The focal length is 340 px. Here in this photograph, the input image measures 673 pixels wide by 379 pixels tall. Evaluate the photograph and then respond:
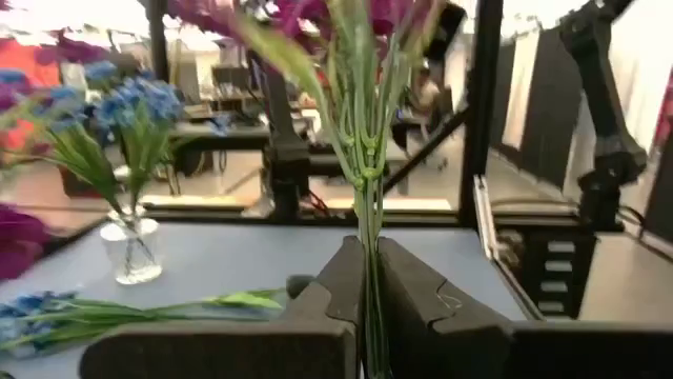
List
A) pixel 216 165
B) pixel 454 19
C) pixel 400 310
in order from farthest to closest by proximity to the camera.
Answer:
pixel 216 165 > pixel 454 19 > pixel 400 310

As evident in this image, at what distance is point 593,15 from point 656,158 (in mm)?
3000

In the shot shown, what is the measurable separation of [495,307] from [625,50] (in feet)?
12.391

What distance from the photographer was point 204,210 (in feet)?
2.380

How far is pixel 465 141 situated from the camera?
2.026ft

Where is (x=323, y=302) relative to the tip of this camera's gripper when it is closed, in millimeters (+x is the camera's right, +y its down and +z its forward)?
(-13, 2, -45)

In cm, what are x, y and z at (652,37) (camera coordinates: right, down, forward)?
(259.5, -128.9, 280.5)

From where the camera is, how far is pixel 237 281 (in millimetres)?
485

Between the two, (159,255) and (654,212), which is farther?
(654,212)

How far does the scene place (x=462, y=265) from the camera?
52.5 cm

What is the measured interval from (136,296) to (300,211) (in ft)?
1.069

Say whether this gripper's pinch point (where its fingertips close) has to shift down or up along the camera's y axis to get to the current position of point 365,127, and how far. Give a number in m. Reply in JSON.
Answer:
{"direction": "up", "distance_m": 0.040}

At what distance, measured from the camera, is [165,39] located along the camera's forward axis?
3.284ft

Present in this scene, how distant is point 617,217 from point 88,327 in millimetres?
866

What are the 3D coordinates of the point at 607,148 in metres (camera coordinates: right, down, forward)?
(0.487, -0.080, 0.613)

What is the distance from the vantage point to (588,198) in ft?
2.164

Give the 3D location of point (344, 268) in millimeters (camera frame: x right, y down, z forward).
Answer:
(1, 18, 81)

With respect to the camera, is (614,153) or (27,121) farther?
(614,153)

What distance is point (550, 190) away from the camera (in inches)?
149.41

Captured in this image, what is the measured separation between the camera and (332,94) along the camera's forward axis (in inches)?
4.42

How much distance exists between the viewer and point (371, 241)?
3.99 inches

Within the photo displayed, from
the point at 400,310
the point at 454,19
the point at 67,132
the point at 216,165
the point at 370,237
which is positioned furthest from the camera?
the point at 216,165

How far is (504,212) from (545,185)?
3.745m

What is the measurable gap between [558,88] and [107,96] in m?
4.287

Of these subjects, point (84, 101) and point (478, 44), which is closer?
point (84, 101)

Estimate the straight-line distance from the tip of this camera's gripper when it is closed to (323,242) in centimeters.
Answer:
49.8

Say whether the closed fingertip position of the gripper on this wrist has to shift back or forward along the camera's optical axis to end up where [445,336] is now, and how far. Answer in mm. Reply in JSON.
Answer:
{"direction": "back", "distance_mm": 58}
